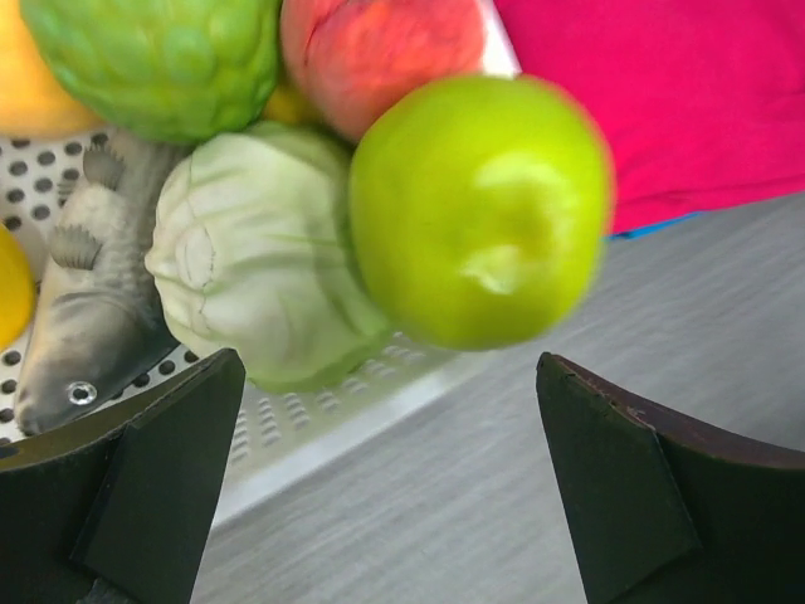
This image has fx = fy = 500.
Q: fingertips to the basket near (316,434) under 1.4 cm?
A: no
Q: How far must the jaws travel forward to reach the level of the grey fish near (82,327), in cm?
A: roughly 2.8 cm
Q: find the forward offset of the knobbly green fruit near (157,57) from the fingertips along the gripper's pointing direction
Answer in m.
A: roughly 0.053 m
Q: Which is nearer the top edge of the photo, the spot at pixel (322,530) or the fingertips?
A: the fingertips
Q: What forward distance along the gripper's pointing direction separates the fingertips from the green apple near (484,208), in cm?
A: roughly 0.5 cm
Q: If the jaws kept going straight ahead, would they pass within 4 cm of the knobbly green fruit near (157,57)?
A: no
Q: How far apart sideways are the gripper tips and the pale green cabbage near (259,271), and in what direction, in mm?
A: left by 38 mm
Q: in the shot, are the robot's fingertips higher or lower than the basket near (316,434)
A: higher
